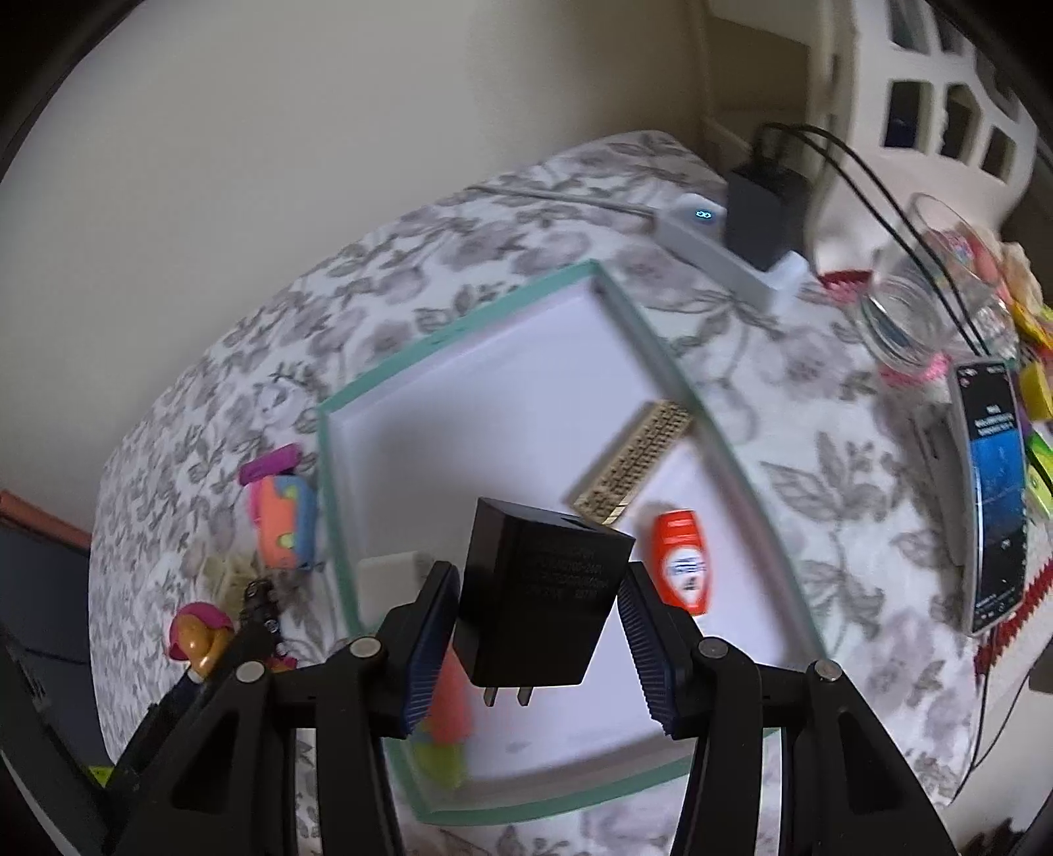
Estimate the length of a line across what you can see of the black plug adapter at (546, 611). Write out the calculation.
True span ≈ 4.2 cm
Opposite edges: (461, 593), (604, 624)
Span in the image = √((604 - 461)² + (624 - 593)²) = 146 px
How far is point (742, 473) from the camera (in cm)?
17.8
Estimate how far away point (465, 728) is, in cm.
18.2
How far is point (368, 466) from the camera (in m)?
0.273
